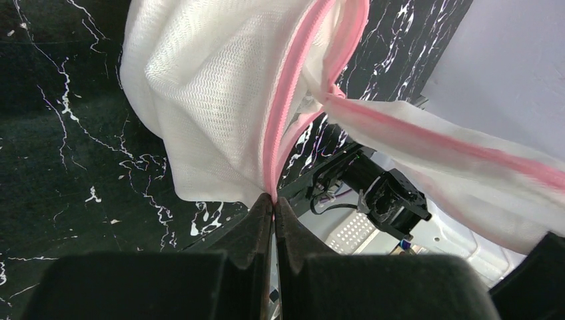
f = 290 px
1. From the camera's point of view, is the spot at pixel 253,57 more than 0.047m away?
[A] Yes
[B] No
A
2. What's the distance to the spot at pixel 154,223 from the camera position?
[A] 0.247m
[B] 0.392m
A
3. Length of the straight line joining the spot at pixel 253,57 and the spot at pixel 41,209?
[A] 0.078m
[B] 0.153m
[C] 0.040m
B
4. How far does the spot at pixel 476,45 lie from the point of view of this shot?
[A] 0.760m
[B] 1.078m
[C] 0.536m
C
